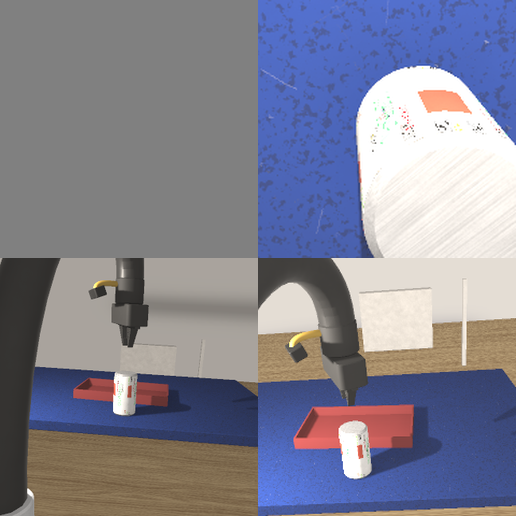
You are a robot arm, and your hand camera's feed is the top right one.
Given the spot at pixel [363, 184] and the spot at pixel [332, 128], return the one closer to the camera. The spot at pixel [363, 184] is the nearer one.
I'd like the distance from the camera to the spot at pixel [408, 117]. The depth is 24.2 centimeters.
How far is the can seen at [442, 186] from me, looking through this camera? Approximately 21.5 centimeters.
What's the camera's distance to the spot at pixel [489, 24]? It's roughly 32.3 centimeters from the lens.
